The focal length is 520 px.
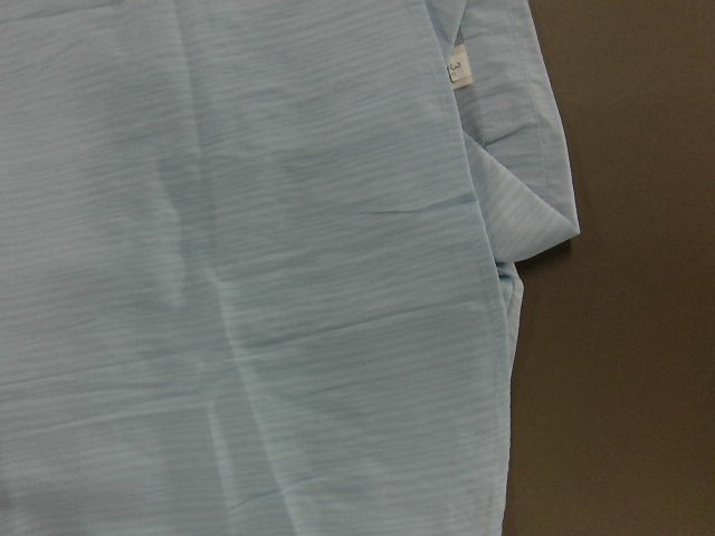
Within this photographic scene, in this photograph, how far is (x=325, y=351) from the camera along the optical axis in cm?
29.4

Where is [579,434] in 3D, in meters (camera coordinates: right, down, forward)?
(0.117, 0.090, 0.275)

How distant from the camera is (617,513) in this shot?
0.27m

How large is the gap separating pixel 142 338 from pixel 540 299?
0.757 feet

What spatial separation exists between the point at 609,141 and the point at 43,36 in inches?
14.06

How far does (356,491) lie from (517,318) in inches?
5.13

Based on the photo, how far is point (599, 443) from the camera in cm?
27.3

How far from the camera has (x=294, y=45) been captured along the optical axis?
31.2 centimetres

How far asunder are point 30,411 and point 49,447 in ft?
0.08

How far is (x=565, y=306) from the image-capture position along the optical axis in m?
0.28

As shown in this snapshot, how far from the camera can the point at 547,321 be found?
0.28 meters

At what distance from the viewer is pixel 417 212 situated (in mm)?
295

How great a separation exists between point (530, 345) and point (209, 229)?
0.20m

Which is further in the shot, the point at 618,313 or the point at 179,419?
the point at 179,419

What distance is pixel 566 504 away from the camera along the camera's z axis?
273 millimetres

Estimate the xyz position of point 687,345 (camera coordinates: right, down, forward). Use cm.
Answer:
(17.4, 4.2, 27.2)

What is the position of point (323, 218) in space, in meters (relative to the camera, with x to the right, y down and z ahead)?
(-0.021, -0.028, 0.303)

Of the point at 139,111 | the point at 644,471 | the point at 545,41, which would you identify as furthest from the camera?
the point at 139,111

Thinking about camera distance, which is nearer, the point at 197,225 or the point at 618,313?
the point at 618,313

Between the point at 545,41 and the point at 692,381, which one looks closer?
the point at 692,381

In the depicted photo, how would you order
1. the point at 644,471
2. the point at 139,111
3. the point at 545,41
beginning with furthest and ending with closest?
the point at 139,111 → the point at 545,41 → the point at 644,471

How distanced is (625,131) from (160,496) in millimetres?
333

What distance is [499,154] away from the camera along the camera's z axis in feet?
0.96
